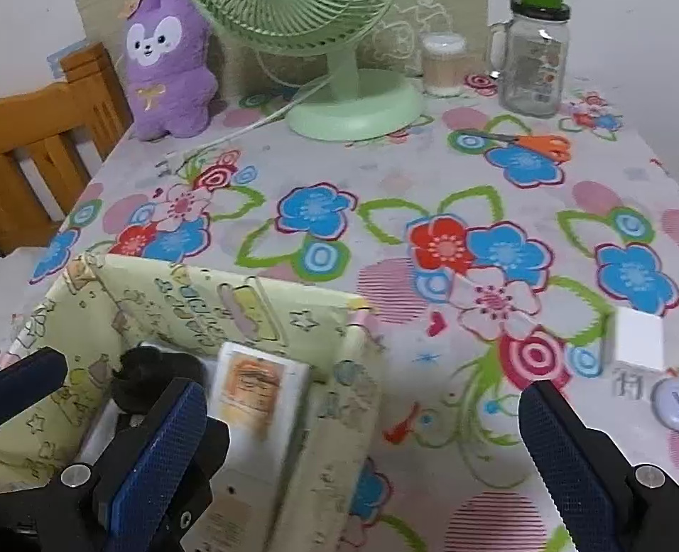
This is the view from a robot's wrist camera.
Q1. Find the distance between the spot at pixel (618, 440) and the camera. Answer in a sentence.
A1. In camera coordinates, the spot at pixel (618, 440) has a depth of 216 mm.

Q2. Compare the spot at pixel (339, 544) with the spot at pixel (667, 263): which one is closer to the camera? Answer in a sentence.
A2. From the camera's viewpoint, the closer of the spot at pixel (339, 544) and the spot at pixel (667, 263) is the spot at pixel (339, 544).

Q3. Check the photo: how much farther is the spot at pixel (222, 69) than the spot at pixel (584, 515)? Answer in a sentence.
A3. Behind the spot at pixel (584, 515), at a greater camera distance, sits the spot at pixel (222, 69), by 507 mm.

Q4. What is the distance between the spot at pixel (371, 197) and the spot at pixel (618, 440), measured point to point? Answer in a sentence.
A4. The direct distance between the spot at pixel (371, 197) and the spot at pixel (618, 440) works out to 289 mm.

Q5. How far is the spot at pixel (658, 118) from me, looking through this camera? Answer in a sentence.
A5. The picture puts the spot at pixel (658, 118) at a depth of 578 mm.

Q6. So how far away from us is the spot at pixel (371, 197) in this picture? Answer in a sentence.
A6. The spot at pixel (371, 197) appears at a camera distance of 398 mm.

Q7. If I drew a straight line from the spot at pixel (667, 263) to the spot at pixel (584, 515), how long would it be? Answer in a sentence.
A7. The segment joining the spot at pixel (667, 263) and the spot at pixel (584, 515) has a length of 327 mm.

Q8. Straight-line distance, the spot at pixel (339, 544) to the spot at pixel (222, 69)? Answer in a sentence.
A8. As the crow flies, the spot at pixel (339, 544) to the spot at pixel (222, 69) is 605 mm.

